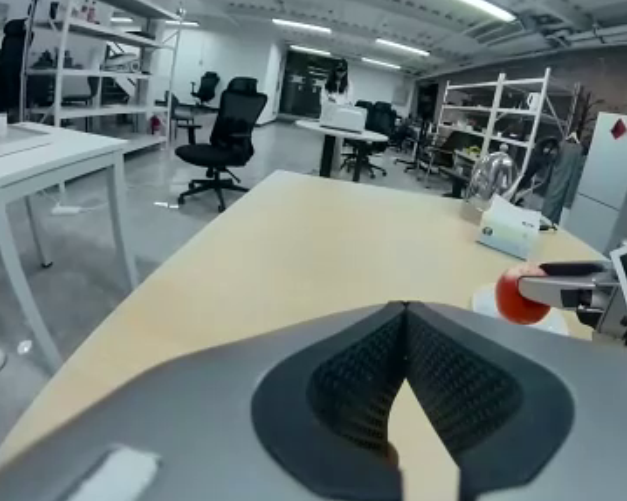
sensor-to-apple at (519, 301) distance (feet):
1
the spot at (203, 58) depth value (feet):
16
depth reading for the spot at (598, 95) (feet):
5
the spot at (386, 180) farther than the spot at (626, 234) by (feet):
8
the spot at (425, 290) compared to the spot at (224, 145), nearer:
spot at (425, 290)
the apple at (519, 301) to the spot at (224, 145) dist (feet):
8
